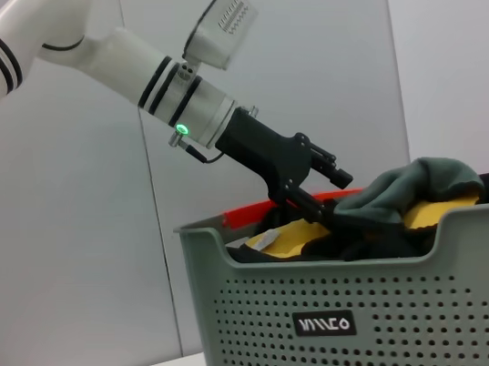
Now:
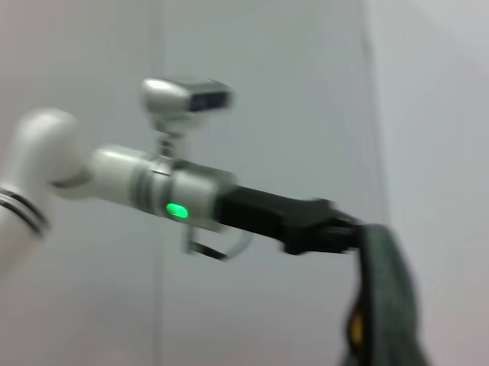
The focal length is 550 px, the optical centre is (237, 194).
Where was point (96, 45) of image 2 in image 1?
out of view
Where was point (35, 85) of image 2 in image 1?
out of view
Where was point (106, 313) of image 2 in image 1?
[74, 119]
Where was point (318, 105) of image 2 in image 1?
out of view
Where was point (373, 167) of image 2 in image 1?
out of view
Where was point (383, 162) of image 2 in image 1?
out of view
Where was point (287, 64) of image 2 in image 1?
out of view
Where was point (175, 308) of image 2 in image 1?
hidden
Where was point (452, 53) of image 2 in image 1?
out of view
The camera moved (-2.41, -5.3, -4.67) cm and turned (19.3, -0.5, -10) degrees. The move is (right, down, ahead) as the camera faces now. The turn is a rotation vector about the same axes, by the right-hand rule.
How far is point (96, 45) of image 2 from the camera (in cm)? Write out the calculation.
In image 1: out of view, so can't triangulate
Depth ≈ 80.0 cm
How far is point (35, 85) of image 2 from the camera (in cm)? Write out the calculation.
In image 1: out of view, so can't triangulate
Depth ≈ 77.1 cm
